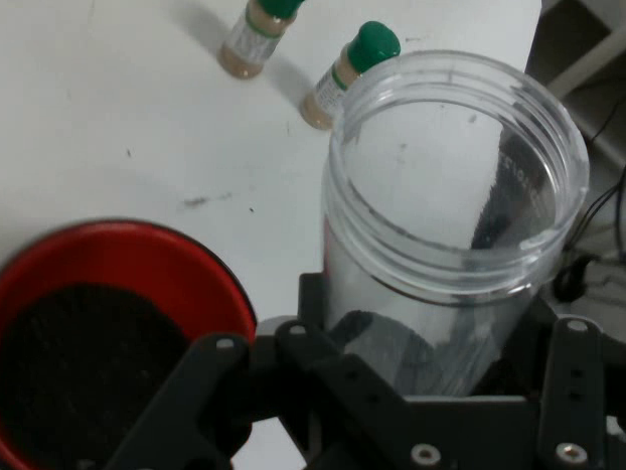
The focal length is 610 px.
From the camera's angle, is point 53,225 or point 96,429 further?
point 53,225

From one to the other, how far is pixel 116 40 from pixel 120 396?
0.275 meters

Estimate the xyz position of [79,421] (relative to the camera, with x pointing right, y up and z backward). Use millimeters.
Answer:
(-123, -98, -324)

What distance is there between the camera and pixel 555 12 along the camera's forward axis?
129.0 centimetres

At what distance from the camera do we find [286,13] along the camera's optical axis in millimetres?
449

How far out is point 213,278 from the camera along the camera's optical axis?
371 mm

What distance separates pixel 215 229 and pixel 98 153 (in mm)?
97

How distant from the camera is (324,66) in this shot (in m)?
0.567

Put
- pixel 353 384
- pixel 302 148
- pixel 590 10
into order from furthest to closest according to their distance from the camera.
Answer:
1. pixel 590 10
2. pixel 302 148
3. pixel 353 384

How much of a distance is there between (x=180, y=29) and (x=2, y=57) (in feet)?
0.464

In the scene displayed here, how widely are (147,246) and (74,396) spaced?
0.092 m

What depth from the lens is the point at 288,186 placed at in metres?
0.494

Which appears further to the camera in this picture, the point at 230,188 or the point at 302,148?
the point at 302,148

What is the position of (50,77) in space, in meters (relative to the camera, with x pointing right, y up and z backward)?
(-0.184, 0.110, -0.431)

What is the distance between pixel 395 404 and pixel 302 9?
536 millimetres

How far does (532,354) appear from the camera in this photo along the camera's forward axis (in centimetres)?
15.7

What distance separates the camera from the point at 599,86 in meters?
1.357

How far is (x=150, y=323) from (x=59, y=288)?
0.185ft

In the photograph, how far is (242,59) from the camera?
1.621 feet

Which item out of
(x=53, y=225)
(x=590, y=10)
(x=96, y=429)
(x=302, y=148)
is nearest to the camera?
(x=96, y=429)

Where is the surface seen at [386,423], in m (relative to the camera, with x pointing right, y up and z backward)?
(0.012, -0.032, -0.102)

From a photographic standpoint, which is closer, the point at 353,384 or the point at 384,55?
the point at 353,384

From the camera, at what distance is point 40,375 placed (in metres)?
0.326
